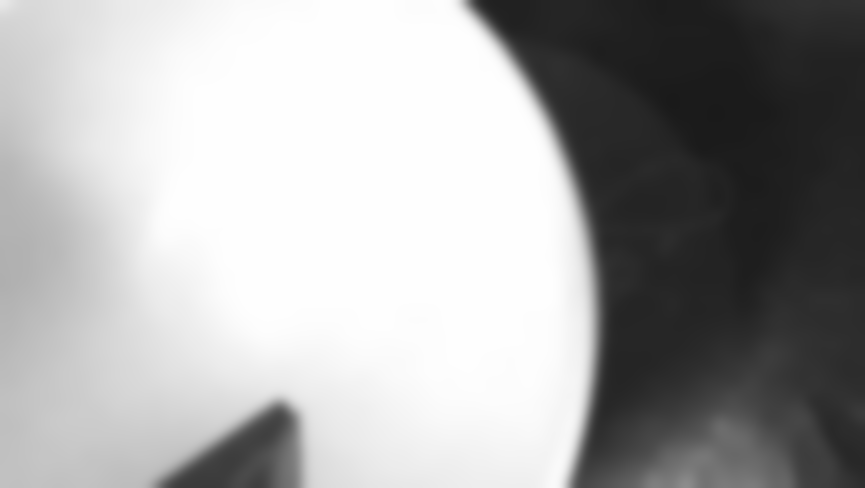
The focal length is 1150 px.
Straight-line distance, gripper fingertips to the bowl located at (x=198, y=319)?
11.4 centimeters.
